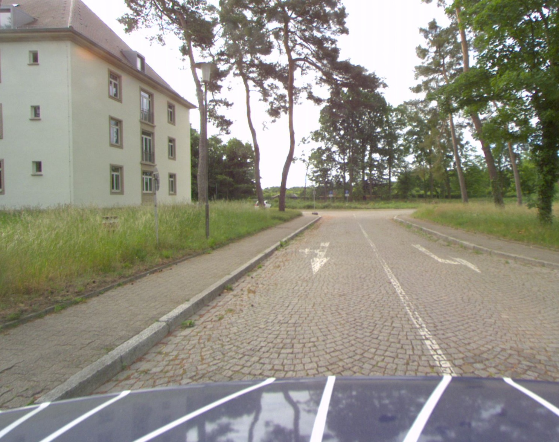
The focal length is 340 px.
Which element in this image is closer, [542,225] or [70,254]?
[70,254]

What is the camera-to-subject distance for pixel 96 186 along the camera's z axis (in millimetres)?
25821

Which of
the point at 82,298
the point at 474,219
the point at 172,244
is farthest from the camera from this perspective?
the point at 474,219

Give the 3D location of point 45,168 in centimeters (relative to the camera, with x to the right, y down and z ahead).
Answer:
(-1439, -336, 2405)

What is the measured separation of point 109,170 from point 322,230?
56.7 feet

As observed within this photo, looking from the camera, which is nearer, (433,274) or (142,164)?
(433,274)

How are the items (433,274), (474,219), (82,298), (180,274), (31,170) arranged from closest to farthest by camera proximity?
(82,298) < (433,274) < (180,274) < (474,219) < (31,170)

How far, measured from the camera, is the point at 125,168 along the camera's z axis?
28656 millimetres

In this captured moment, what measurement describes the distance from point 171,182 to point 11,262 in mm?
30209

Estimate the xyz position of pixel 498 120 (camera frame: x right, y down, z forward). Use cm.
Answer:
(947, -431, 1329)

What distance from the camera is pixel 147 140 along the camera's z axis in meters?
31.8

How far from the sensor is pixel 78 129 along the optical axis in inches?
946

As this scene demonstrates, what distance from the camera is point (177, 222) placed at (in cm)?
1073

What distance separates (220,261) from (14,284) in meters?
4.33

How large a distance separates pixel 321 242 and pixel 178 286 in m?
7.06

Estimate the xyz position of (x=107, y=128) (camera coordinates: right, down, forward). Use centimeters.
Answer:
(-1205, -672, 2670)

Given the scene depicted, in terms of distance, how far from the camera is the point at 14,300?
17.3 feet

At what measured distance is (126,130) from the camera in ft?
94.4

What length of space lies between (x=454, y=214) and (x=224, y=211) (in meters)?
11.9

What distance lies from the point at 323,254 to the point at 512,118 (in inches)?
339

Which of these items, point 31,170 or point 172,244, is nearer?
point 172,244

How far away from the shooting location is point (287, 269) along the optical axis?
328 inches

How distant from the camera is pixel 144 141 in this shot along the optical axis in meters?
31.4
